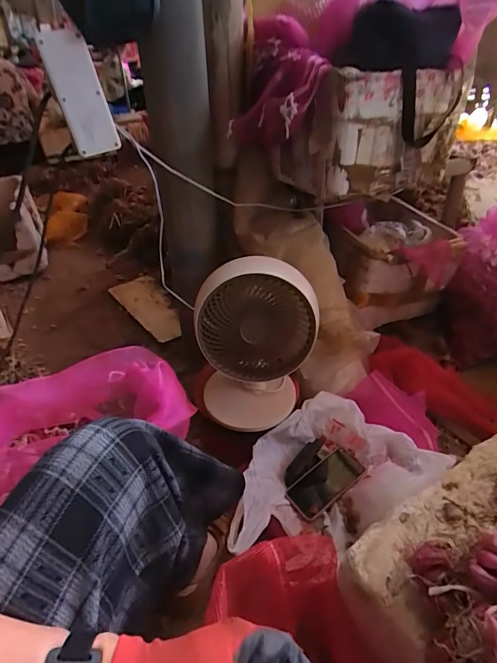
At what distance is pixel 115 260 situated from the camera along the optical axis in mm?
1970

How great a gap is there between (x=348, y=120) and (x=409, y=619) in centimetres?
83.6

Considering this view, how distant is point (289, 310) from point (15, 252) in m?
1.441

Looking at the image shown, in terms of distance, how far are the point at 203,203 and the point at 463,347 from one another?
36.16 inches

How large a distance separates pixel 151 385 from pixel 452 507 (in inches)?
18.46

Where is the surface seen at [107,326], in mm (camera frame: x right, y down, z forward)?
(-548, -20, 1570)

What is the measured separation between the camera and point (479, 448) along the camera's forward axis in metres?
0.613

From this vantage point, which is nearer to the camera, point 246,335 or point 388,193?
point 246,335

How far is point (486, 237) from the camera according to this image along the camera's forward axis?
1369 mm

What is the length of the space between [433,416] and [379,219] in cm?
84.2

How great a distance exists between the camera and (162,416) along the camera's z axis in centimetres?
62.4

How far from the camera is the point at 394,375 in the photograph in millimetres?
1098

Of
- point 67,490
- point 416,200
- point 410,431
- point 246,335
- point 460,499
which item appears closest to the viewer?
point 67,490

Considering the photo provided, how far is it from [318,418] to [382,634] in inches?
18.77

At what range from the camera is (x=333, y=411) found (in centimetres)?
91.6

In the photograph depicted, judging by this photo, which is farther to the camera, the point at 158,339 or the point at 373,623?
the point at 158,339

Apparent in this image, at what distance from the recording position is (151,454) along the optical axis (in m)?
0.427

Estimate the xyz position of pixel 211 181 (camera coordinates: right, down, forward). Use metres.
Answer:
(-0.108, -0.437, 1.183)

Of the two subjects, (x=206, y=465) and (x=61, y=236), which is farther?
(x=61, y=236)

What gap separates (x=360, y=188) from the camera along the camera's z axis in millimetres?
937

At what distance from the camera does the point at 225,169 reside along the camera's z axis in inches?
42.77

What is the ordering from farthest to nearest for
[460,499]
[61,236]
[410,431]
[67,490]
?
[61,236]
[410,431]
[460,499]
[67,490]

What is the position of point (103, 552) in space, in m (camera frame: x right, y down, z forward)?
(-0.130, 0.198, 0.361)
